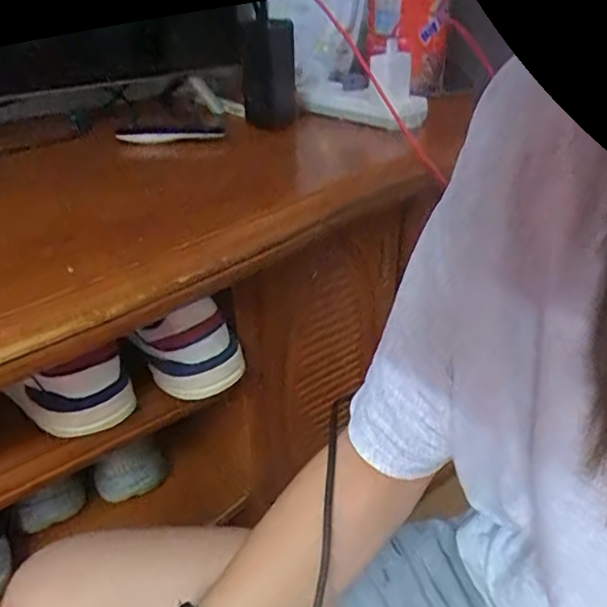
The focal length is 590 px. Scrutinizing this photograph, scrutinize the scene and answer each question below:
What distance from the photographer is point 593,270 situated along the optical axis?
252mm

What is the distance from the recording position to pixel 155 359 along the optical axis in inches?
22.83

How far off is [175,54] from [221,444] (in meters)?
0.531

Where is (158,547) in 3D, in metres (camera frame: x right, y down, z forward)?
(-0.109, 0.183, 0.443)

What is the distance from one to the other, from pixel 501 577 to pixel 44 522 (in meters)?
0.520

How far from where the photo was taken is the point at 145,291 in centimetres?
43.5

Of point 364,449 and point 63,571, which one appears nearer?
point 364,449

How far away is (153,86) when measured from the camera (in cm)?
98.1

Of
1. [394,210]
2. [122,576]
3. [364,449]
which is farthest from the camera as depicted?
[394,210]

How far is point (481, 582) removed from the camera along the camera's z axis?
411 millimetres

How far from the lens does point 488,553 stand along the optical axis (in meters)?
0.420

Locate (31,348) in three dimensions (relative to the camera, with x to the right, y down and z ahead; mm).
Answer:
(-175, 29, 380)

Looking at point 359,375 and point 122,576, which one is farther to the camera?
point 359,375

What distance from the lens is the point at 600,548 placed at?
287mm

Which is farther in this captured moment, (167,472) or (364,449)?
(167,472)

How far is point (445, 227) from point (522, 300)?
60mm

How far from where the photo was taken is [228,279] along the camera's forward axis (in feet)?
1.597

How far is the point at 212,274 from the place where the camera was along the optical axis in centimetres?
46.9

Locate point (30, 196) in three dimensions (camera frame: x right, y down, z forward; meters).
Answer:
(-0.324, -0.128, 0.699)

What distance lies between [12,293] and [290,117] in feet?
1.329

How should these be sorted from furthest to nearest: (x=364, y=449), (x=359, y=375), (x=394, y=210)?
(x=359, y=375), (x=394, y=210), (x=364, y=449)

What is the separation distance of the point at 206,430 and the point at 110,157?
0.429 m

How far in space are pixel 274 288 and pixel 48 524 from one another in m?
0.383
